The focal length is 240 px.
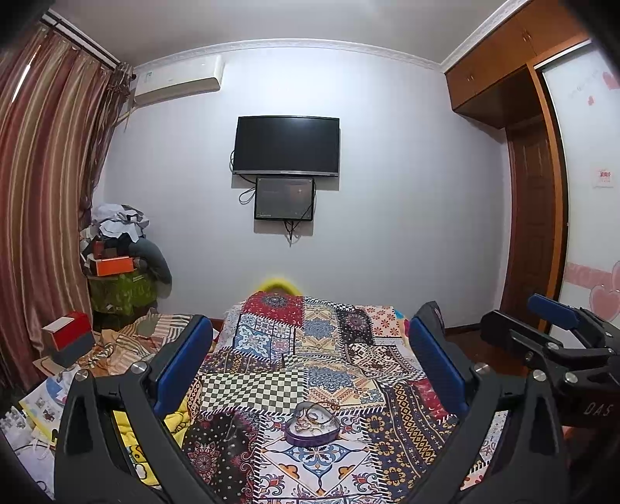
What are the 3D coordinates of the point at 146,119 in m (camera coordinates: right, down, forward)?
(-1.447, -1.151, 1.485)

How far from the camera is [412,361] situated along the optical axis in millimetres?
737

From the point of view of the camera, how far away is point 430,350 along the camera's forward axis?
0.274 feet

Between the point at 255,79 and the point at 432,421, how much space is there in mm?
2183

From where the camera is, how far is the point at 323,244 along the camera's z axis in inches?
66.62

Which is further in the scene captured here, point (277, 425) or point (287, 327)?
point (287, 327)

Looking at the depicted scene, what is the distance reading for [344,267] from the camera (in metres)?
1.721

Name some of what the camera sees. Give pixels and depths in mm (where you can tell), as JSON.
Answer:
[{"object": "patchwork bed cover", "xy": [279, 384], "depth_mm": 477}, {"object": "purple heart-shaped jewelry box", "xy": [313, 425], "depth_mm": 358}, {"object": "wooden wardrobe", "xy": [539, 155]}, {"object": "striped curtains", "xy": [43, 194]}, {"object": "television", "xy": [286, 145], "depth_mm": 1524}]

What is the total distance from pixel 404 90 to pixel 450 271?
5.245ft

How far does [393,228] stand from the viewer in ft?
5.570

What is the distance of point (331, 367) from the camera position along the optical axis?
23.62 inches

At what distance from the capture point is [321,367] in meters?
0.592

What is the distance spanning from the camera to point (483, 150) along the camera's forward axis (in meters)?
1.653

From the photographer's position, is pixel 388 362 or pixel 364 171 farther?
pixel 364 171

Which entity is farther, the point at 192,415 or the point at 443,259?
the point at 443,259

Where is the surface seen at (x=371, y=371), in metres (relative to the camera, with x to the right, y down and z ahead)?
(0.192, 0.385, 0.671)

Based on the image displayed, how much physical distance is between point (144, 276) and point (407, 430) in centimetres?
180.0

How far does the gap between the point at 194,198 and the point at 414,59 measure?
226.5 centimetres
